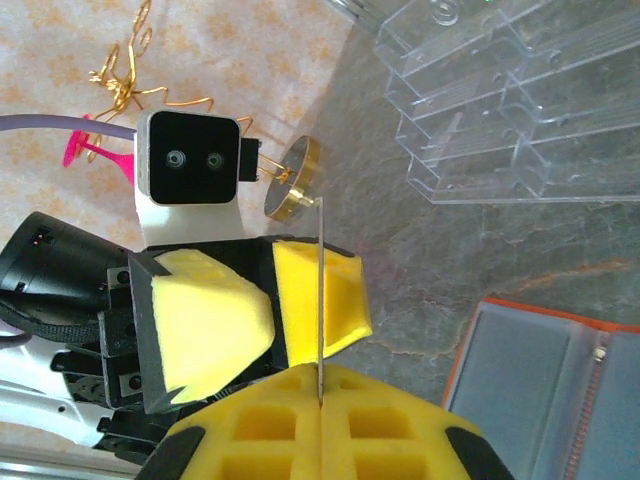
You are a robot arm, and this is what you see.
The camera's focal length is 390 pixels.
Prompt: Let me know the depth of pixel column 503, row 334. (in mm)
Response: 209 mm

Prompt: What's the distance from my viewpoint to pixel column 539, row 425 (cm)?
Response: 17.6 cm

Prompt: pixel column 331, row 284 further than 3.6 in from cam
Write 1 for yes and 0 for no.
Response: 1

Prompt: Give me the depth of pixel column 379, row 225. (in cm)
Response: 37.5 cm

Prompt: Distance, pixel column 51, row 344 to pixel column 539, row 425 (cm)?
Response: 29.3 cm

